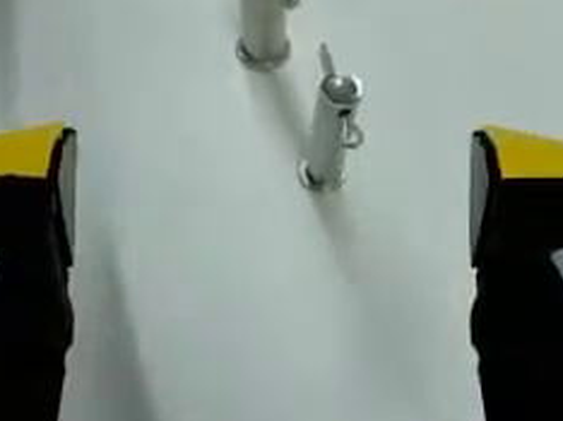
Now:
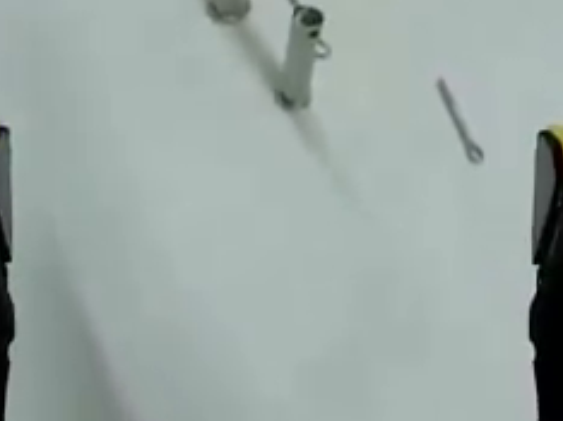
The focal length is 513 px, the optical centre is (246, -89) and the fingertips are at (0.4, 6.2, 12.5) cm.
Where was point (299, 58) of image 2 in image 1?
[327, 138]
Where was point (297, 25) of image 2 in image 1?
[324, 100]
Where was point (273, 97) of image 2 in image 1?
[298, 172]
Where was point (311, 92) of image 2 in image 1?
[340, 177]
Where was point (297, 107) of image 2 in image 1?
[324, 188]
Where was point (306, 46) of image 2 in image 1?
[335, 127]
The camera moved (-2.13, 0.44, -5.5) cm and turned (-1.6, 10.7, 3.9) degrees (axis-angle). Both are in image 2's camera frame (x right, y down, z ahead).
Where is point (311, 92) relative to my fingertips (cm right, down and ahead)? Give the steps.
Match in image 1: (340, 177)
Lens distortion: too large to triangulate
Depth: about 23.7 cm
Right of the camera: about 3.2 cm
Down from the camera: about 8.8 cm
From the fingertips = (right, down, depth) - fingertips = (3.2, 8.8, 23.7) - (0.4, 6.2, 12.5) = (2.8, 2.6, 11.2) cm
Is that point where the fingertips would close? no
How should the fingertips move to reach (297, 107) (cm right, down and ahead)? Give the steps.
Match in image 1: (324, 188)
Lens distortion: too large to triangulate
Depth: about 23.9 cm
Right of the camera: about 2.5 cm
Down from the camera: about 9.7 cm
From the fingertips = (right, down, depth) - fingertips = (2.5, 9.7, 23.9) - (0.4, 6.2, 12.5) = (2.1, 3.5, 11.4) cm
Is that point where the fingertips would close? no
